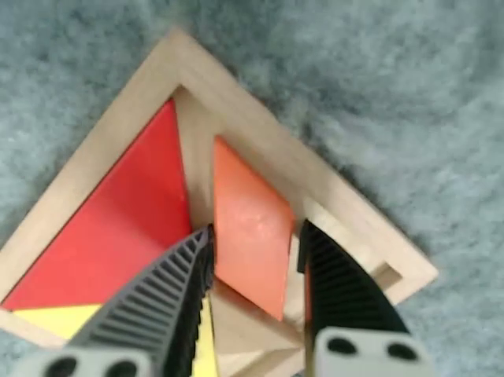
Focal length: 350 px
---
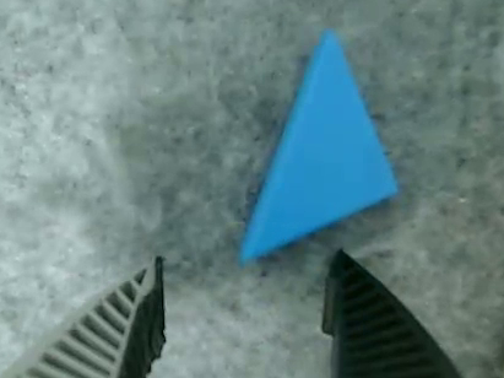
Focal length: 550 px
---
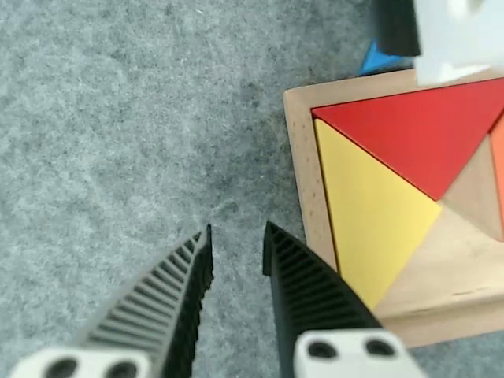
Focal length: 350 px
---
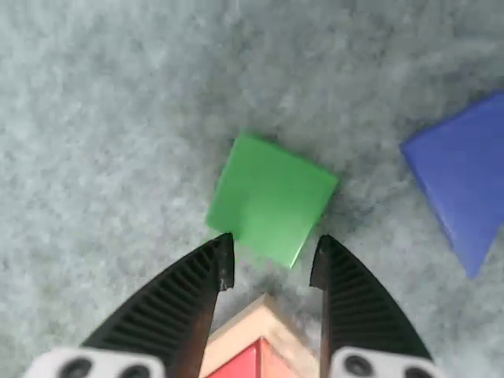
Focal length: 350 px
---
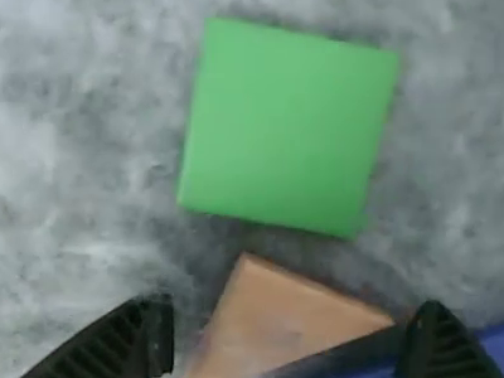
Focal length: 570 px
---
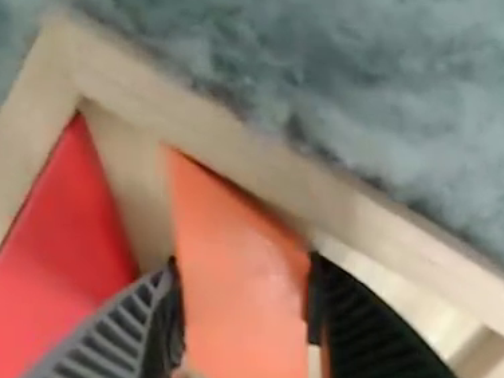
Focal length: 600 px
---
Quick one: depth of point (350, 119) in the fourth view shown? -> The depth is 11.8 centimeters.
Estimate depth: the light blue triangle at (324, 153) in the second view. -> 10.9 centimeters.
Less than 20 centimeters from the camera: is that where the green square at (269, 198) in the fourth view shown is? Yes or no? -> yes
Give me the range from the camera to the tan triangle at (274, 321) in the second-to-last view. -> 11.7 centimeters.
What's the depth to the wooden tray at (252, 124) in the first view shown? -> I'd estimate 9.5 centimeters.
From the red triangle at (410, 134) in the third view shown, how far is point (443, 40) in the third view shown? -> I'd say 7.8 centimeters.
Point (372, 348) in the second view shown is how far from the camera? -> About 9.7 centimeters.
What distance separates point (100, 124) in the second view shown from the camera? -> 11.1 centimeters.
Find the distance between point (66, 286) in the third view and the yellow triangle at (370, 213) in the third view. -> roughly 13.9 centimeters
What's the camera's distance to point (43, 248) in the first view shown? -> Maybe 11.2 centimeters.
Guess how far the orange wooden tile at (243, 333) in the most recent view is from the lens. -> 12.0 centimeters from the camera.
